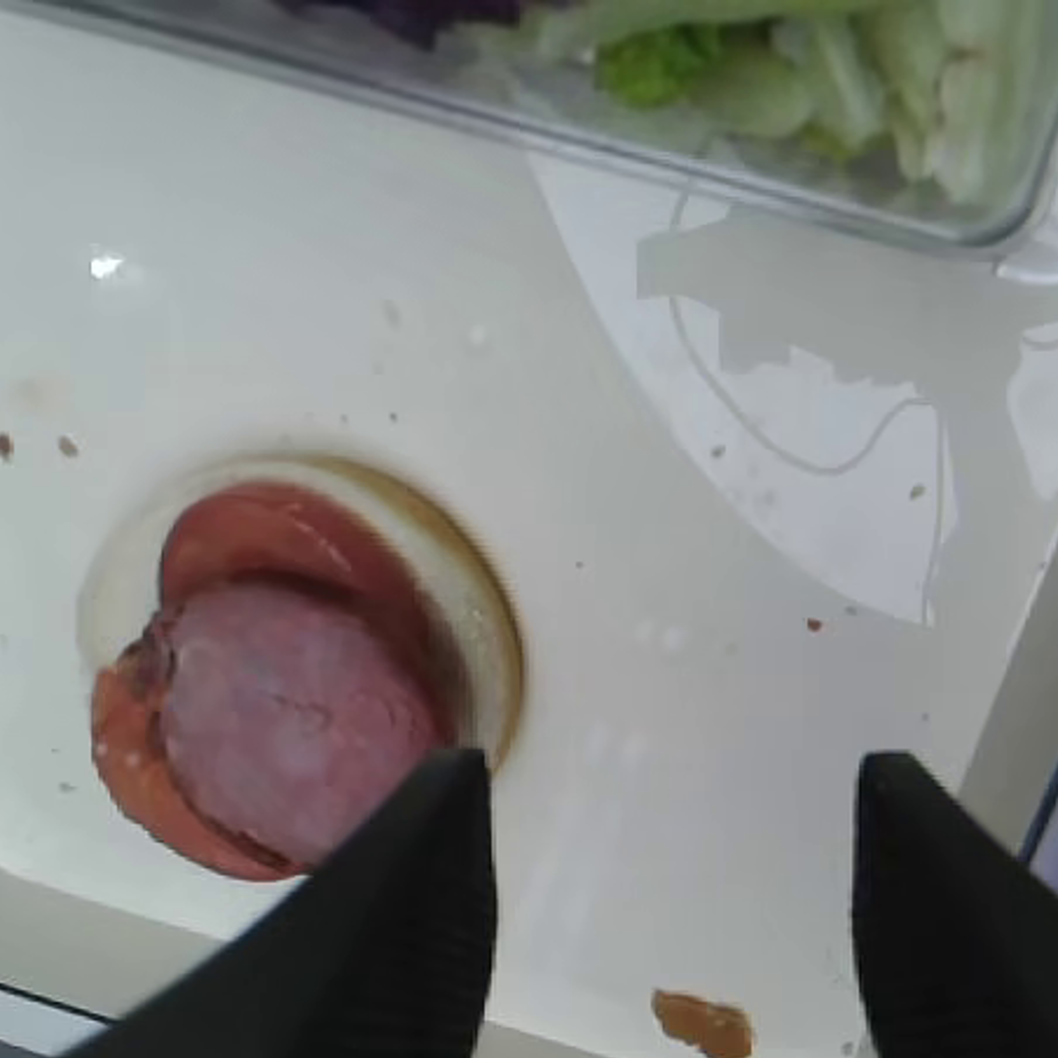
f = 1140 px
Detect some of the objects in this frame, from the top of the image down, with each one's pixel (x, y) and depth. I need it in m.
green lettuce: [658, 66], 0.168 m
green lettuce: [752, 90], 0.163 m

